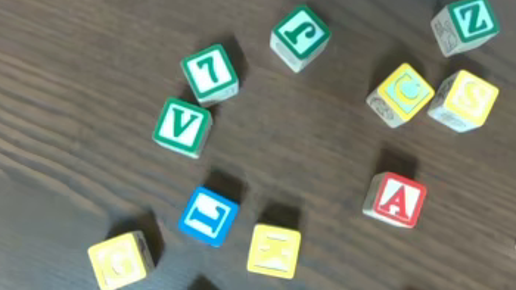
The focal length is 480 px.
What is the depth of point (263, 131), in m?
0.34
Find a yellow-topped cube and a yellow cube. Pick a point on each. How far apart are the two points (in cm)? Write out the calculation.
Yellow-topped cube: pixel (466, 97), depth ≈ 32.1 cm
Yellow cube: pixel (276, 242), depth ≈ 30.7 cm
Offset across the image ≈ 15.9 cm
Depth offset = 32.1 - 30.7 = 1.4 cm
Total distance = √(offset across the image² + depth offset²) = √(15.9² + 1.4²) = 16.0 cm
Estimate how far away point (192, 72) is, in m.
0.32
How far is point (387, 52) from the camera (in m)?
0.35
